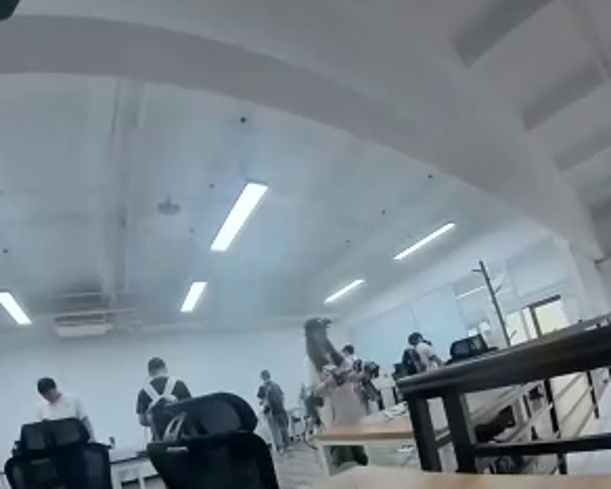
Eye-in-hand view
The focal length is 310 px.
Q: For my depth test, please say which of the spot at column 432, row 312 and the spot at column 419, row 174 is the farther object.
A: The spot at column 432, row 312
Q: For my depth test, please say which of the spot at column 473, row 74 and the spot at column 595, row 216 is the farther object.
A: The spot at column 595, row 216
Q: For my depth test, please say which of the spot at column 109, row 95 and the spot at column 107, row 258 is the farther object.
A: The spot at column 107, row 258
